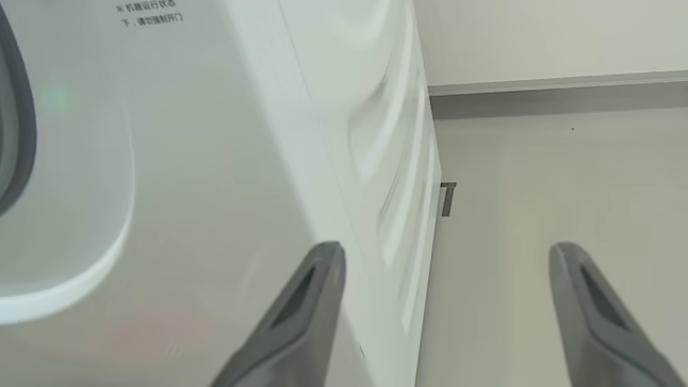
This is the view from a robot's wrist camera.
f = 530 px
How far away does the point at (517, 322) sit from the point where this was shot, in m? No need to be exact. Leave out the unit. 0.54
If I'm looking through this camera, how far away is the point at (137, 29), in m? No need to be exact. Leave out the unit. 0.24
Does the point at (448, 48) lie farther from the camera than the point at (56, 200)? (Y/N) Y.
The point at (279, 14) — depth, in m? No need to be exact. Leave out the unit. 0.27
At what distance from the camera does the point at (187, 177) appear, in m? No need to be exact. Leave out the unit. 0.28
